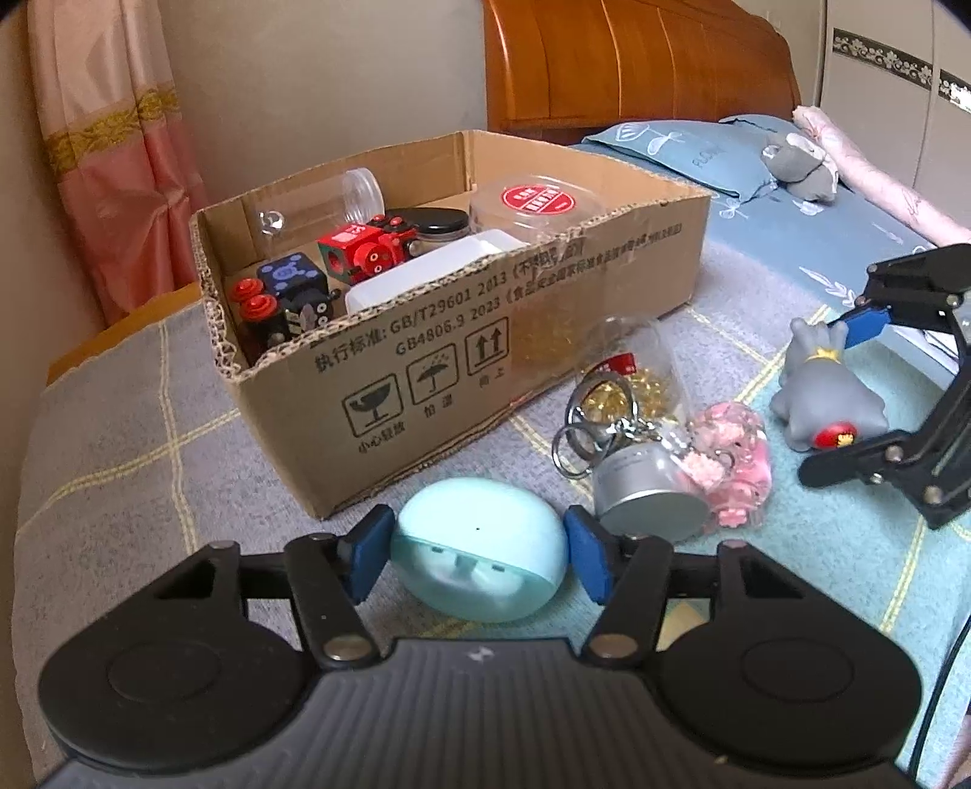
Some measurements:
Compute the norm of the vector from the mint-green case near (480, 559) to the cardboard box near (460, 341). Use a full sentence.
The vector from the mint-green case to the cardboard box has a length of 7.5 centimeters.
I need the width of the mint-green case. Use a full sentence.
Edge to edge, the mint-green case spans 5.3 centimeters.
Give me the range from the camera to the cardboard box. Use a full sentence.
Relative to the camera, the cardboard box sits at a depth of 15.7 centimeters.
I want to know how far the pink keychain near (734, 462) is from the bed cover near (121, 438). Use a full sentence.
The 3D distance between the pink keychain and the bed cover comes to 29.9 centimeters.
